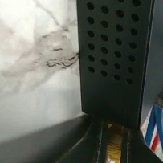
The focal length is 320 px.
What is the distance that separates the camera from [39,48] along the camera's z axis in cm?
8.9

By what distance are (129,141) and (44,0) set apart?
0.056 metres

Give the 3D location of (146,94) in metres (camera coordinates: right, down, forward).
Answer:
(0.025, 0.005, 0.117)

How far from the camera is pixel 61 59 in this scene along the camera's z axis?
102 mm

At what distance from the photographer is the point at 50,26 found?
91 mm

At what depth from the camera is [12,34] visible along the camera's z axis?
0.254 feet

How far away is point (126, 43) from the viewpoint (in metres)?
0.101

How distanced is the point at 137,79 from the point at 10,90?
0.147 feet

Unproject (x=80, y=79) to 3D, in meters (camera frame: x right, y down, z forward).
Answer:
(0.000, -0.001, 0.119)

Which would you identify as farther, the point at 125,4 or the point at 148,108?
the point at 148,108

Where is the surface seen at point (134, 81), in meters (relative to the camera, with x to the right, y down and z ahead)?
(0.019, 0.000, 0.110)

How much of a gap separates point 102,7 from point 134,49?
0.017 metres

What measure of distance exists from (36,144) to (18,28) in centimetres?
4.1

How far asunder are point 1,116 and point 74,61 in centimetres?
3.7

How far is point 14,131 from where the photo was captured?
0.091 meters

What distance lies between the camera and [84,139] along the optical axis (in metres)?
0.111

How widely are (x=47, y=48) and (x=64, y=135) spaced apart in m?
0.042

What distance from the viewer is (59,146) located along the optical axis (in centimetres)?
12.1

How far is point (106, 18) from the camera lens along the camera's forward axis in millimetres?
98
